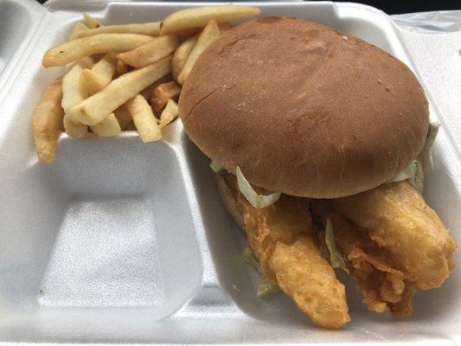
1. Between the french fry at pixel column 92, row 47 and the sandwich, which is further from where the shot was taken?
the french fry
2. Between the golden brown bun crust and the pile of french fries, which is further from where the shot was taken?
the pile of french fries
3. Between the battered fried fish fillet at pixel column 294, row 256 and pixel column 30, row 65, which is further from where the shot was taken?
pixel column 30, row 65
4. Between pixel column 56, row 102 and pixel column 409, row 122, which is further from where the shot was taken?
pixel column 56, row 102
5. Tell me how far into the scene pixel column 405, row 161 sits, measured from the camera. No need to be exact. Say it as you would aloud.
thirty-two centimetres
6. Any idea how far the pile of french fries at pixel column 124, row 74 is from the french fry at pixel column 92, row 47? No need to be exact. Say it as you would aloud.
two centimetres
